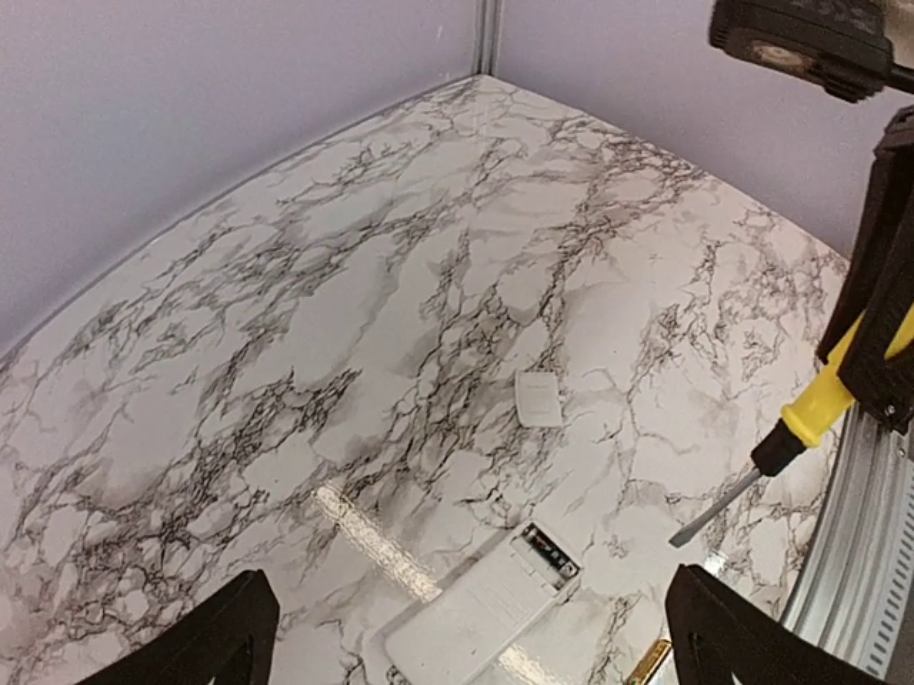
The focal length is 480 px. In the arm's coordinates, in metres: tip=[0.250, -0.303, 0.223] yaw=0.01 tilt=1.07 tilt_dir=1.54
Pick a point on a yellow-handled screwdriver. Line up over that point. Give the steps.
Yellow-handled screwdriver: pixel (806, 420)
Going straight down, the gripper lands at: (449, 644)
Gap right in the image ≈ 0.110 m
Gap up in the image ≈ 0.046 m
Image right, in the arm's axes = (cos(yaw), sin(yaw)) = (cos(0.01), sin(0.01)) = (1.000, 0.010)
Image up, in the arm's axes = (-sin(yaw), cos(yaw)) = (-0.010, 1.000)
Move = gap right * image right + gap up * image up = 0.110 * (1.000, 0.010) + 0.046 * (-0.010, 1.000) = (0.110, 0.047) m
New position = tip + move = (0.250, -0.303) + (0.110, 0.047) = (0.360, -0.256) m
Length of the move = sqrt(0.110^2 + 0.047^2) = 0.120 m
Already lined up (within 0.02 m)? 0.120 >= 0.02, so no
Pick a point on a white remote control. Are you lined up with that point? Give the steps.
White remote control: pixel (471, 628)
Going straight down, the gripper lands at: (449, 644)
Gap right in the image ≈ 0.014 m
Gap up in the image ≈ 0.010 m
Image right, in the arm's axes = (cos(yaw), sin(yaw)) = (cos(0.01), sin(0.01)) = (1.000, 0.010)
Image up, in the arm's axes = (-sin(yaw), cos(yaw)) = (-0.010, 1.000)
Move = gap right * image right + gap up * image up = 0.014 * (1.000, 0.010) + 0.010 * (-0.010, 1.000) = (0.014, 0.010) m
New position = tip + move = (0.250, -0.303) + (0.014, 0.010) = (0.264, -0.293) m
Length of the move = sqrt(0.014^2 + 0.010^2) = 0.017 m
Lined up (within 0.02 m)? 0.017 < 0.02, so yes
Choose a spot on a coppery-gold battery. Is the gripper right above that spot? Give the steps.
Coppery-gold battery: pixel (644, 665)
Going straight down, the gripper lands at: (449, 644)
Gap right in the image ≈ 0.127 m
Gap up in the image ≈ -0.023 m
Image right, in the arm's axes = (cos(yaw), sin(yaw)) = (cos(0.01), sin(0.01)) = (1.000, 0.010)
Image up, in the arm's axes = (-sin(yaw), cos(yaw)) = (-0.010, 1.000)
Move = gap right * image right + gap up * image up = 0.127 * (1.000, 0.010) + (-0.023) * (-0.010, 1.000) = (0.127, -0.022) m
New position = tip + move = (0.250, -0.303) + (0.127, -0.022) = (0.377, -0.325) m
Length of the move = sqrt(0.127^2 + (-0.022)^2) = 0.129 m
Lined up (within 0.02 m)? 0.129 >= 0.02, so no
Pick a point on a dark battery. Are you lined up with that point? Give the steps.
Dark battery: pixel (550, 554)
Going straight down, the gripper lands at: (449, 644)
Gap right in the image ≈ 0.066 m
Gap up in the image ≈ 0.057 m
Image right, in the arm's axes = (cos(yaw), sin(yaw)) = (cos(0.01), sin(0.01)) = (1.000, 0.010)
Image up, in the arm's axes = (-sin(yaw), cos(yaw)) = (-0.010, 1.000)
Move = gap right * image right + gap up * image up = 0.066 * (1.000, 0.010) + 0.057 * (-0.010, 1.000) = (0.065, 0.058) m
New position = tip + move = (0.250, -0.303) + (0.065, 0.058) = (0.315, -0.245) m
Length of the move = sqrt(0.065^2 + 0.058^2) = 0.087 m
Lined up (within 0.02 m)? 0.087 >= 0.02, so no
